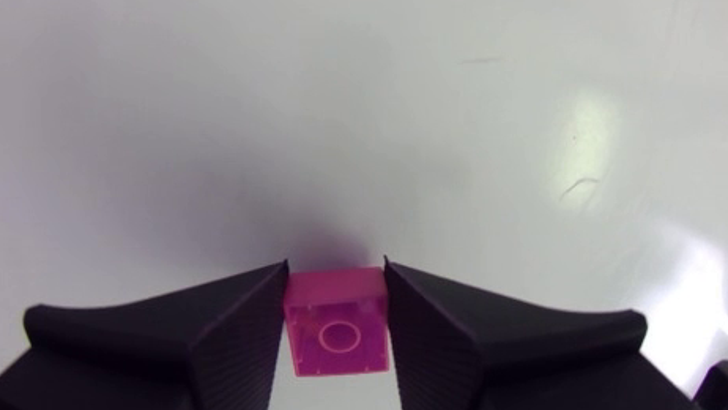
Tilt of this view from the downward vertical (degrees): 19
